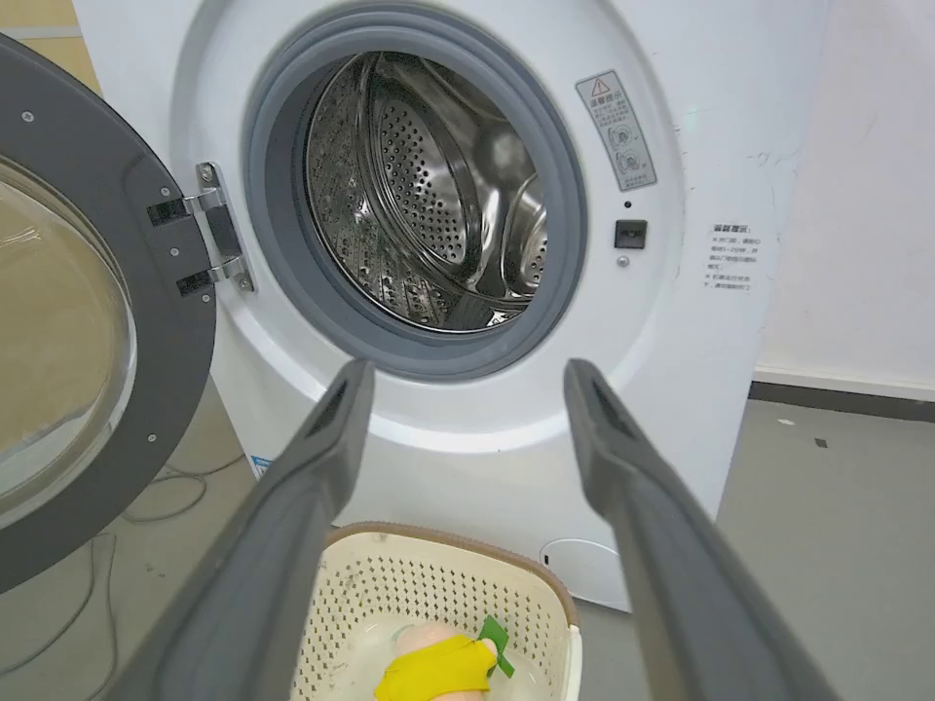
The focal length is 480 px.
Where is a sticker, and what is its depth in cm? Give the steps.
Position in the image: (603, 93)
Endpoints: (594, 76), (642, 186)
Span in pixels = √((642 - 594)² + (186 - 76)²) = 120 px
Physical span ≈ 8.1 cm
Distance from the camera = focal length × physical span / span in pixels = 480 × 8.1 / 120 = 32.4 cm
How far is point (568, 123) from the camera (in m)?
0.34
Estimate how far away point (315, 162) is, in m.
0.53
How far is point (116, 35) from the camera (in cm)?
41.6
